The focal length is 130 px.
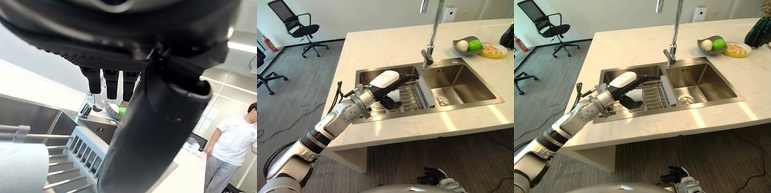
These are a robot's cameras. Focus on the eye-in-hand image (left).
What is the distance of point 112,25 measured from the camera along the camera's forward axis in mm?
51

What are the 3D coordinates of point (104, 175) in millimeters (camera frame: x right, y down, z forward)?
(-17, 53, 88)

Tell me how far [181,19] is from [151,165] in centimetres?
7.1

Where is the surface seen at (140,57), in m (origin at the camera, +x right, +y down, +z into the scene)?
(0.006, -0.018, 0.063)

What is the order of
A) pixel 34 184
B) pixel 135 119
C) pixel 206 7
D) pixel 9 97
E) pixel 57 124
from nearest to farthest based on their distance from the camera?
1. pixel 206 7
2. pixel 135 119
3. pixel 34 184
4. pixel 9 97
5. pixel 57 124

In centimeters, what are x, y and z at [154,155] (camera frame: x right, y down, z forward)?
(1.4, 3.2, 7.0)

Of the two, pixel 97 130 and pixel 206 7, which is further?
pixel 97 130

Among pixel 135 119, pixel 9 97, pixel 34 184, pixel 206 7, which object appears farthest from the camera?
pixel 9 97

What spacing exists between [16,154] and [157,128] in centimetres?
20.3

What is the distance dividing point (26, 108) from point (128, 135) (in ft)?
1.452

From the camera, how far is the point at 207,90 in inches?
2.41

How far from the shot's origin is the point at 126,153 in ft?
0.249

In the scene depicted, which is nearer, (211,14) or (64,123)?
(211,14)

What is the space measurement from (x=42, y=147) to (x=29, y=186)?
0.194ft

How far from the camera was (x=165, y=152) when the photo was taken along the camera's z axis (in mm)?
68

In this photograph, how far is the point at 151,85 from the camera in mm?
64

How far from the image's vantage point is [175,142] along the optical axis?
0.066 metres

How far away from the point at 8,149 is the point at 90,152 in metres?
0.205

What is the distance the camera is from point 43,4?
0.047 metres

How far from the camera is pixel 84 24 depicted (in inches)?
2.02

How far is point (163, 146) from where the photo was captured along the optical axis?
67 mm

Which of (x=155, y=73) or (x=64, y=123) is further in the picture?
(x=64, y=123)

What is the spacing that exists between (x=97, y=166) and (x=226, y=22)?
357 mm
